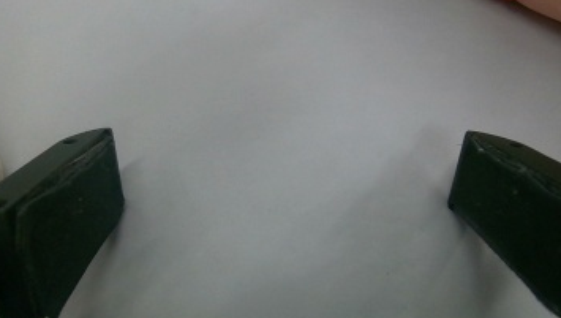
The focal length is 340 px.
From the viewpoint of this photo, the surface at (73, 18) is 0.117 m away.
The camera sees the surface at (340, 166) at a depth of 0.103 m.
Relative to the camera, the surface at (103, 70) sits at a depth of 0.109 m.
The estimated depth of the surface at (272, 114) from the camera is 0.108 m.
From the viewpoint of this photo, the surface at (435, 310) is 0.090 m away.
